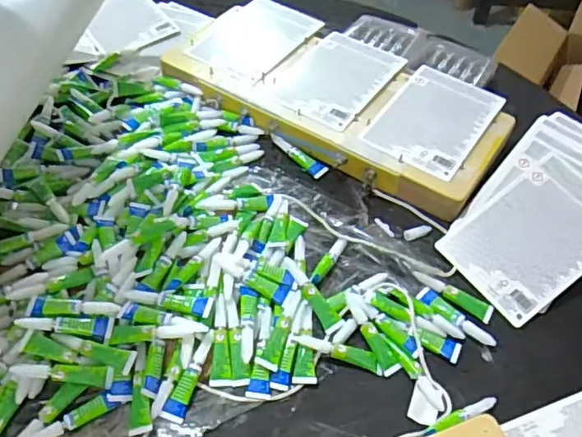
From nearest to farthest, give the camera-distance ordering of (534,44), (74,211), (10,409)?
(10,409) → (74,211) → (534,44)

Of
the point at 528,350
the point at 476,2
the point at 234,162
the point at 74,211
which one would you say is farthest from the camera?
the point at 476,2

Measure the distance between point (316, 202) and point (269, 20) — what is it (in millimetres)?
304

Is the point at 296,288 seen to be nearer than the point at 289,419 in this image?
No

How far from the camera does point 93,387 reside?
481mm

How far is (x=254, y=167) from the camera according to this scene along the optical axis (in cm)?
65.8

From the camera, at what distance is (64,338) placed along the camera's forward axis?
489mm

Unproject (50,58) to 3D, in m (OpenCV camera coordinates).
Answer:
(-0.235, -0.156, 0.552)

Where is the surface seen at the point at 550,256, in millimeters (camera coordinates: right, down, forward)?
(259, 38, 563)

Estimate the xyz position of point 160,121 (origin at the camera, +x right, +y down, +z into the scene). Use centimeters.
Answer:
(-15.6, -11.6, 67.6)

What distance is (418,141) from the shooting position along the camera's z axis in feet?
2.099

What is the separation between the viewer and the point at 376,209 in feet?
2.060

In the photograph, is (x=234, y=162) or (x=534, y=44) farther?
(x=534, y=44)

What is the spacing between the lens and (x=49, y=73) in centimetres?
55.1

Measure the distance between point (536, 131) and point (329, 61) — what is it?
0.267m

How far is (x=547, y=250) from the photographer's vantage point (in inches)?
22.32

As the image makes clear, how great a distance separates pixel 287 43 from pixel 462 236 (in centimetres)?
35.2

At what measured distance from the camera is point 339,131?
25.64 inches

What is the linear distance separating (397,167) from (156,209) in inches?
10.34

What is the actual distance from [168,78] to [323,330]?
408mm

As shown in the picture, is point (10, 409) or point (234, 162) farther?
point (234, 162)

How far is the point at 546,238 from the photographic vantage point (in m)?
0.573

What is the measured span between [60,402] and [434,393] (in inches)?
12.50
